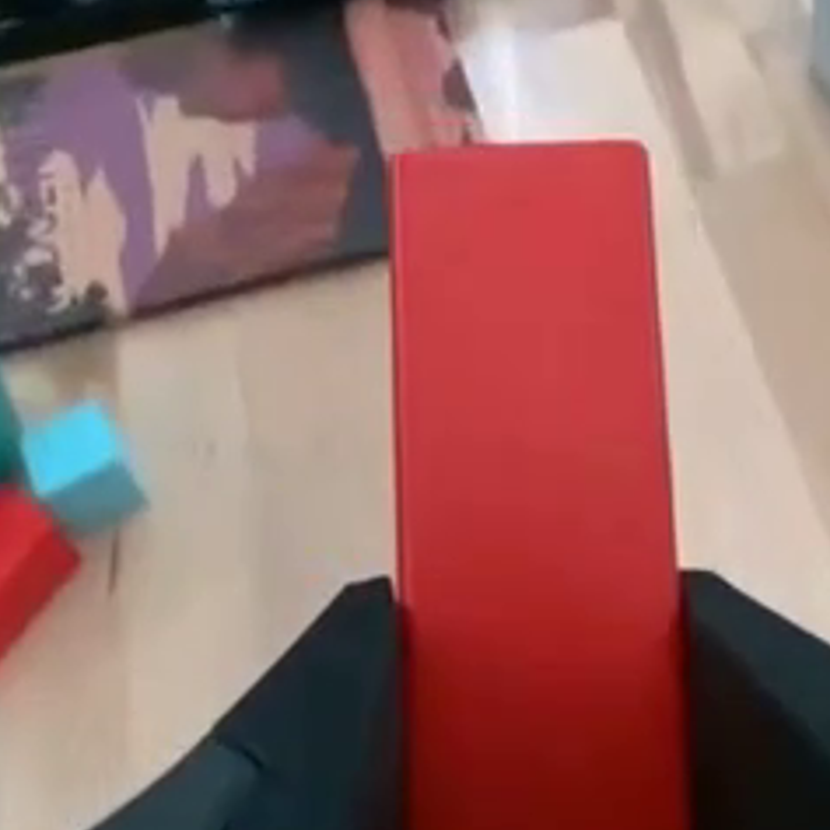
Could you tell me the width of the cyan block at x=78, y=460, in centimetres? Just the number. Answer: 3.2
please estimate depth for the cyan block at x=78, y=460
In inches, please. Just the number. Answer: 15.2
